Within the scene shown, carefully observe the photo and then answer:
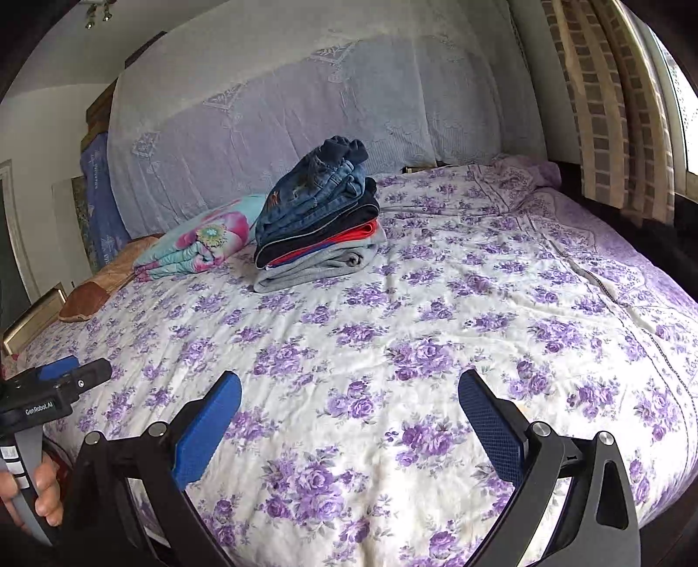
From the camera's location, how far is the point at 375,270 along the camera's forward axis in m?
0.47

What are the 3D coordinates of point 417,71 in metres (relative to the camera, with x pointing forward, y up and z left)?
(0.621, 0.728, -0.216)

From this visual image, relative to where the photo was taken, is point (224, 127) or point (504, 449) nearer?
point (504, 449)

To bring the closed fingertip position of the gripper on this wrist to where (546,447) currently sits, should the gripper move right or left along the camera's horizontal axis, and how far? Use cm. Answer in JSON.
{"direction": "right", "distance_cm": 5.3}

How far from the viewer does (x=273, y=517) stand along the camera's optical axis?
0.14 meters

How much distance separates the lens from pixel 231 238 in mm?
683

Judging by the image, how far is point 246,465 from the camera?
177 millimetres

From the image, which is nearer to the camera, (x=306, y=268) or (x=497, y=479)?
(x=497, y=479)

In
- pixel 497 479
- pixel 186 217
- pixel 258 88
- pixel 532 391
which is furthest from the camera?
pixel 186 217

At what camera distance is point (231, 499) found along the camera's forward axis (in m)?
0.15

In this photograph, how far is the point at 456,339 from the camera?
276 mm

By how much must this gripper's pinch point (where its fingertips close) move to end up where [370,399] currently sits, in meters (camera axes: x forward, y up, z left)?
(0.100, -0.056, -0.016)

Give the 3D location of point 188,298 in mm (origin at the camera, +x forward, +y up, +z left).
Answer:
(495, -5, 343)

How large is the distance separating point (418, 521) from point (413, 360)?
0.16 metres

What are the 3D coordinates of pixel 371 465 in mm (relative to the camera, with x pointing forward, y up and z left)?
(172, -125, -15)

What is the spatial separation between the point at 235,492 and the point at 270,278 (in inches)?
15.70

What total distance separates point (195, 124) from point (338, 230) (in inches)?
35.67

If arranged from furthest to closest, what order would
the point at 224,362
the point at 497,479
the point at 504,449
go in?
the point at 224,362 > the point at 497,479 > the point at 504,449

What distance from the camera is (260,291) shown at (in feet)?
1.60

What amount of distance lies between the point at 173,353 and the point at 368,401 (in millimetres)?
318

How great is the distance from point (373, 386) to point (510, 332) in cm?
16.5

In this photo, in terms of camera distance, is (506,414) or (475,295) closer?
(506,414)

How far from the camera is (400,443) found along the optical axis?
0.18 m

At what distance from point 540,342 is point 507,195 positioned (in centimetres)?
59.1

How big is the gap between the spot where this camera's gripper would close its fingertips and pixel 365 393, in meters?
0.12

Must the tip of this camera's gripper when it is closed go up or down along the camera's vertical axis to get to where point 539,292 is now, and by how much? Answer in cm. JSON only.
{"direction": "up", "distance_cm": 4.3}

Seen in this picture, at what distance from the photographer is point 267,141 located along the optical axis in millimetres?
843
